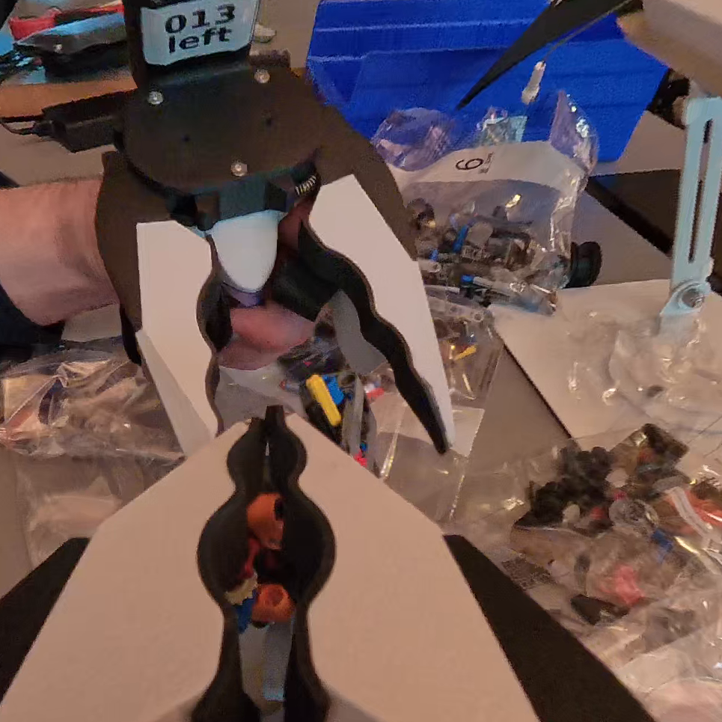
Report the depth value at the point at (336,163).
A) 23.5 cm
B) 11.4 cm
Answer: A) 23.5 cm
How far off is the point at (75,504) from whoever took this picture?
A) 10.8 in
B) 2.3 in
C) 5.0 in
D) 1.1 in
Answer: A) 10.8 in
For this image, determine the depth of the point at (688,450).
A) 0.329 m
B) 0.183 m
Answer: A) 0.329 m
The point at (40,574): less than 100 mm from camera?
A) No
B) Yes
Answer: B) Yes
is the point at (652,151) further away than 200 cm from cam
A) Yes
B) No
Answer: B) No
